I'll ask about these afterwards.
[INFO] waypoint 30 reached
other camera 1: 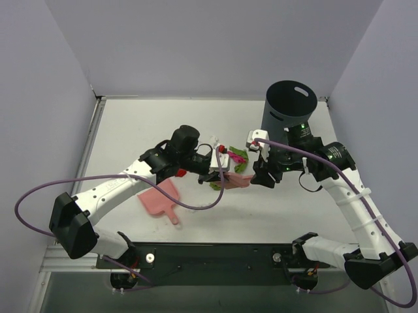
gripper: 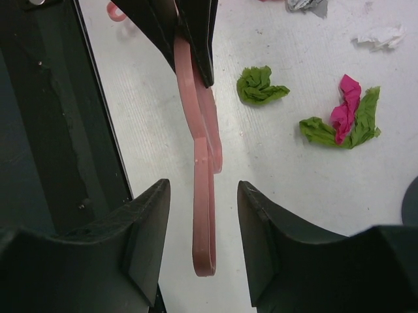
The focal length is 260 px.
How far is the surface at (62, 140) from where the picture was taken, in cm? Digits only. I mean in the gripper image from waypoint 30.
41.7

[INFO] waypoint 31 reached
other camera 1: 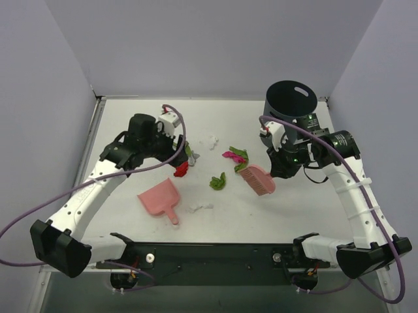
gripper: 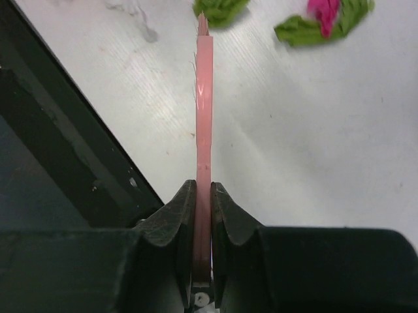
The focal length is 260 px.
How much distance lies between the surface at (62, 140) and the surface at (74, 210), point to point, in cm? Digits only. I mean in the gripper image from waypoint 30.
11.6

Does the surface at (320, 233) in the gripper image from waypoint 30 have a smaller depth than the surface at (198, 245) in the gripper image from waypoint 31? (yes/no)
Yes.

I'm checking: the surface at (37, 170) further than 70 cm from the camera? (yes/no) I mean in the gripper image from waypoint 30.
No.

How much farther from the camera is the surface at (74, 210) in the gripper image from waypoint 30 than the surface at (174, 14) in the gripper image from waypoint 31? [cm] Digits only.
6.0

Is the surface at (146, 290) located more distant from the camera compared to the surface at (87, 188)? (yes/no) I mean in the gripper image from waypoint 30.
No.

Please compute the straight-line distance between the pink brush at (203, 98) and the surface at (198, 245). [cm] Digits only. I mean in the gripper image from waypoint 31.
8.5

